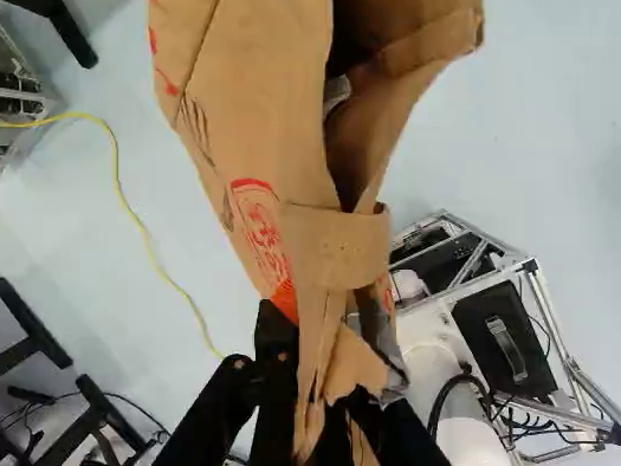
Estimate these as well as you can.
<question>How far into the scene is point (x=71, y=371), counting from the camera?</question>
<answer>151.0 cm.</answer>
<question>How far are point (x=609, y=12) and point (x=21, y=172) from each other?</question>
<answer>229.4 cm.</answer>
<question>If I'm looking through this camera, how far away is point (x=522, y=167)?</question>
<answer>100.0 cm.</answer>
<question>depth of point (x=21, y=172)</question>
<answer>121.8 cm.</answer>
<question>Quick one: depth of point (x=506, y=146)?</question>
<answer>99.0 cm.</answer>
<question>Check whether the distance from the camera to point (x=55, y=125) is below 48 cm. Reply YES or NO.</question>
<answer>NO.</answer>
